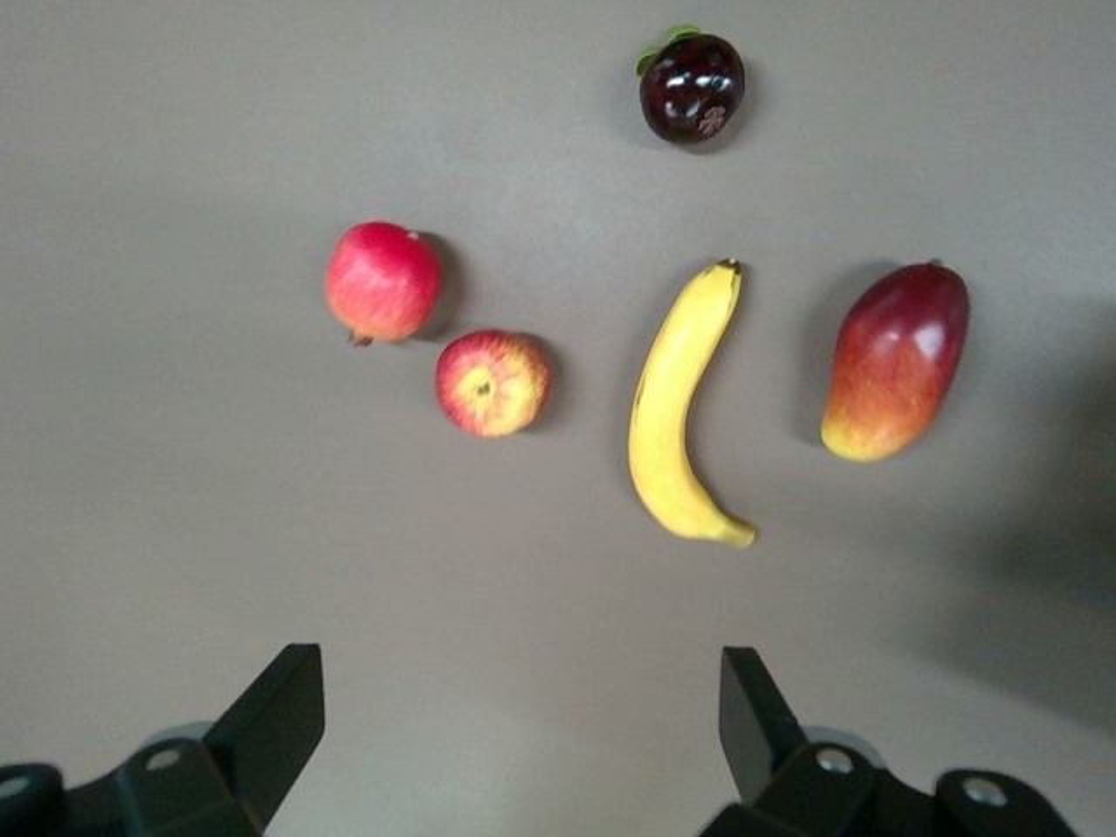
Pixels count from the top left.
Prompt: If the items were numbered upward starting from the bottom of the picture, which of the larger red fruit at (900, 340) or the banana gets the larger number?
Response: The larger red fruit

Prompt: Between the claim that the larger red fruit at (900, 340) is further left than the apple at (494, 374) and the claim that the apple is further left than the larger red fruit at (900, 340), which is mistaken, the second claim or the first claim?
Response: The first claim

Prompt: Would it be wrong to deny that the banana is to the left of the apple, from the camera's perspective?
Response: No

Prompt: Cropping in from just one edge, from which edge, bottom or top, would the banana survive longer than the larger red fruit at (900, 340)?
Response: Top

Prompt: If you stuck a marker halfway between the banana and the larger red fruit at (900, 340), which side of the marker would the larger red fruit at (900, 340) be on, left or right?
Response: Right

